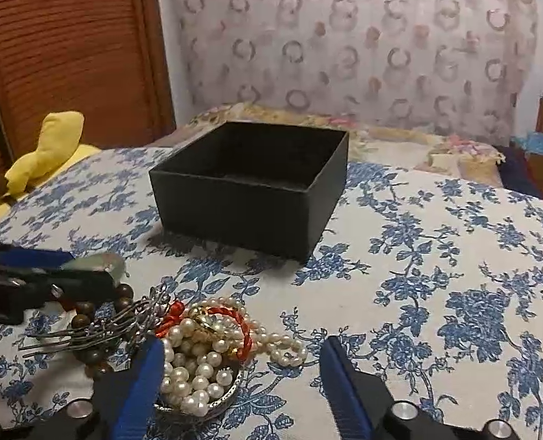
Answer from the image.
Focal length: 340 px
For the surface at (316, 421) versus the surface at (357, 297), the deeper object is the surface at (357, 297).
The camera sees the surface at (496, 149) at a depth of 1205 mm.
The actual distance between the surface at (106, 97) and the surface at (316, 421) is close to 1248 mm.
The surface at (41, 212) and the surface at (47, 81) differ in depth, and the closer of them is the surface at (41, 212).
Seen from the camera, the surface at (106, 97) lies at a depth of 1079 mm.
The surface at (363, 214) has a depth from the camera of 288 mm.
